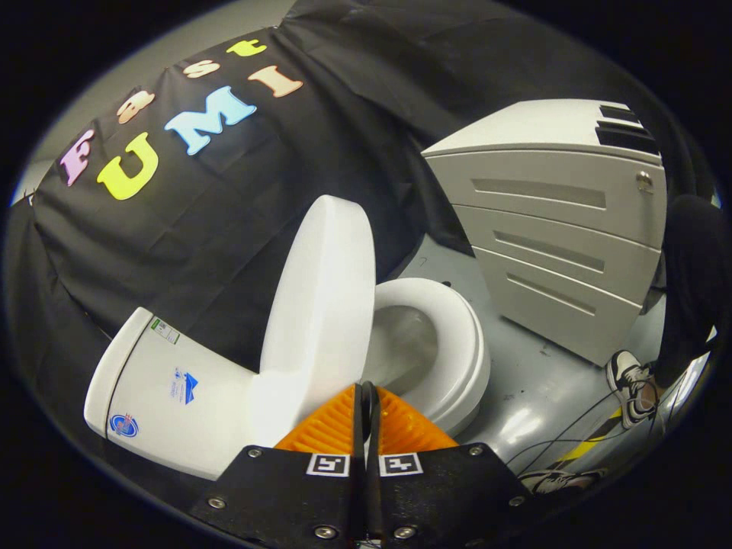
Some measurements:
Query: How far does pixel (461,460) sit from pixel (228,393)?
A) 1556mm
B) 439mm
C) 233mm
D) 827mm
Result: B
Query: Estimate how far from the lens pixel (228,393) is.
A) 697mm
B) 349mm
Result: B
Query: Give the range difference of pixel (186,239) relative to pixel (461,460).
A) 162mm
B) 442mm
C) 267mm
D) 731mm
Result: D
Query: Given pixel (227,374) and pixel (528,362), return the one farther from the camera.
A) pixel (227,374)
B) pixel (528,362)
Result: B
Query: Estimate the real-world distance between pixel (483,317) and pixel (165,250).
A) 1185mm
B) 668mm
Result: A
